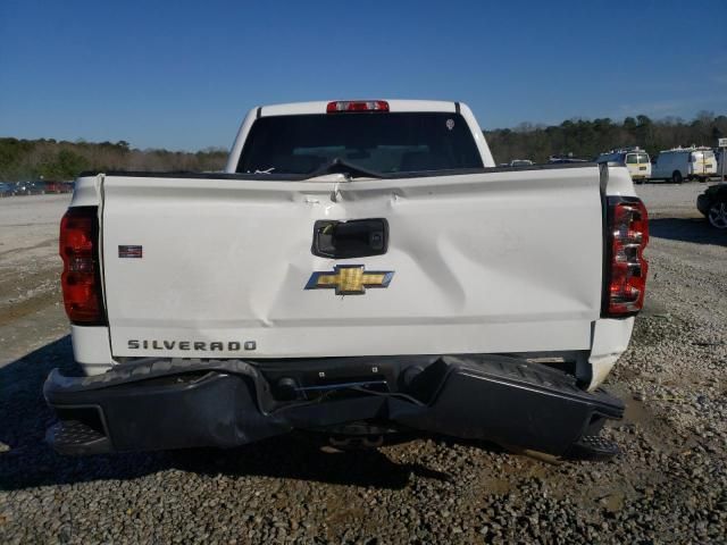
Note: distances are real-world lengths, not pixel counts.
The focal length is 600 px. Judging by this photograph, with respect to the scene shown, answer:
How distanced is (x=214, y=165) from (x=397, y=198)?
3324cm

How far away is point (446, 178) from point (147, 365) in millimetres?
1507

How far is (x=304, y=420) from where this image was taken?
249 cm

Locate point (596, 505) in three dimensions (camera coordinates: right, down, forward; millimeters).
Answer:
(1171, 1171, 3033)

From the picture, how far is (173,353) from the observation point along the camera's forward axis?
8.73 feet

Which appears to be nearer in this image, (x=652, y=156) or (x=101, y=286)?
(x=101, y=286)

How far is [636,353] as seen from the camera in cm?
539

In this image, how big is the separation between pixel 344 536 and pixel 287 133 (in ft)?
9.52

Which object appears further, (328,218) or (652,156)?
(652,156)

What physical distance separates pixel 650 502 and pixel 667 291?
5.66 meters

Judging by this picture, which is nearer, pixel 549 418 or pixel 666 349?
pixel 549 418

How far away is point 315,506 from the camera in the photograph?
122 inches

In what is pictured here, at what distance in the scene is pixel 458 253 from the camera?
2574 mm

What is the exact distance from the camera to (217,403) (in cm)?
247

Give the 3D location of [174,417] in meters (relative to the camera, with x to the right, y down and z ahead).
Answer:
(-0.76, 0.58, 2.44)

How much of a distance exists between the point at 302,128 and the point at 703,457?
3.39 m

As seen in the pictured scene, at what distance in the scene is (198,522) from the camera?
300 cm

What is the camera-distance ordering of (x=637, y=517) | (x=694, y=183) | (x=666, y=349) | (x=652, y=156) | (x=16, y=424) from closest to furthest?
1. (x=637, y=517)
2. (x=16, y=424)
3. (x=666, y=349)
4. (x=694, y=183)
5. (x=652, y=156)

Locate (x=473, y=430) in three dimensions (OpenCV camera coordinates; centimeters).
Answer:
(44, 64, 243)

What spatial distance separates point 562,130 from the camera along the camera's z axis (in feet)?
222

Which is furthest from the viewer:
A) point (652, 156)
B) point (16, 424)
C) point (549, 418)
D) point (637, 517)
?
point (652, 156)

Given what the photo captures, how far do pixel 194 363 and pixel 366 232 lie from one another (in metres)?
0.91

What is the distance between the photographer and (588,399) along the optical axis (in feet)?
7.91
